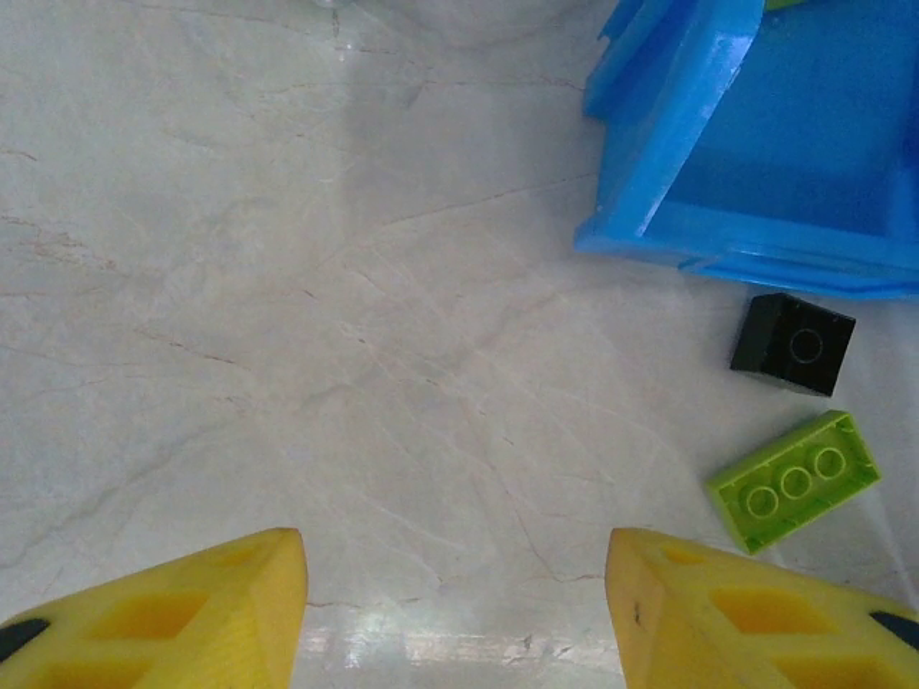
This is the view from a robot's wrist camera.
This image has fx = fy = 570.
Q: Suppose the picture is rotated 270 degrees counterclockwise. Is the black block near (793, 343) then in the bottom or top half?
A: bottom
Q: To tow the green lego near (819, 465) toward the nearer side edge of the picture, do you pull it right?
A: yes
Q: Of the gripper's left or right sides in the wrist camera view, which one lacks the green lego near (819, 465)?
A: left
